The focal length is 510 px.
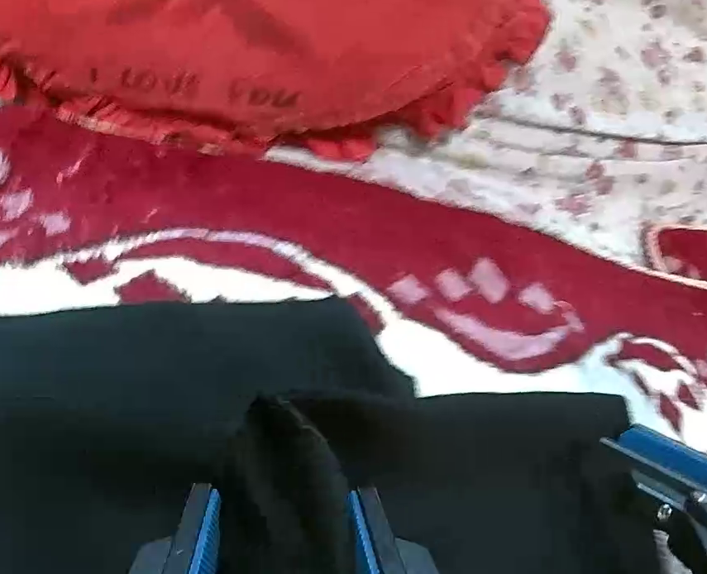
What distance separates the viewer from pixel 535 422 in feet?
0.601

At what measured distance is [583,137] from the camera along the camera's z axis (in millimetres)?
456

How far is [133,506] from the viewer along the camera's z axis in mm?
118

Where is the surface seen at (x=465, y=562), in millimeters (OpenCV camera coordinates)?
(38, 84, 140)

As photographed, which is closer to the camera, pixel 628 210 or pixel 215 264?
pixel 215 264

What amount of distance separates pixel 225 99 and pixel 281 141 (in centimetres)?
6.4

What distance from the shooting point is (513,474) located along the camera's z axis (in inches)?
6.57

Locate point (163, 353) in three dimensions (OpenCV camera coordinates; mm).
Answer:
(-57, 19, 146)

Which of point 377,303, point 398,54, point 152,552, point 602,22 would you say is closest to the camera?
point 152,552

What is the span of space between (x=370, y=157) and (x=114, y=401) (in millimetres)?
319

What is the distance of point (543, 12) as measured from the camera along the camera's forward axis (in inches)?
13.56

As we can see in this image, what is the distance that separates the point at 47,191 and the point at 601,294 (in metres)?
0.332

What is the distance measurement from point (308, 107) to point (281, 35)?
0.057 meters

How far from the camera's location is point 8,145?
0.206 metres

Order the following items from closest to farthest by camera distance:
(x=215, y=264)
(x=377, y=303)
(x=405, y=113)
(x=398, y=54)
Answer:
(x=215, y=264) → (x=377, y=303) → (x=398, y=54) → (x=405, y=113)

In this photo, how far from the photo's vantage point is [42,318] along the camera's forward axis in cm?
13.9

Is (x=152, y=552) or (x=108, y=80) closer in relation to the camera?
(x=152, y=552)

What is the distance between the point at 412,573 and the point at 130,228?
17.9 cm

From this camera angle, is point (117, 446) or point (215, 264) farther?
point (215, 264)

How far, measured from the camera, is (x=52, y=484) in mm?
111

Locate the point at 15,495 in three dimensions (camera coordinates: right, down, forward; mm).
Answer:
(-89, 52, 105)

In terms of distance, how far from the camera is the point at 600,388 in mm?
245

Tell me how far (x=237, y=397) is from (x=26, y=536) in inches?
2.91
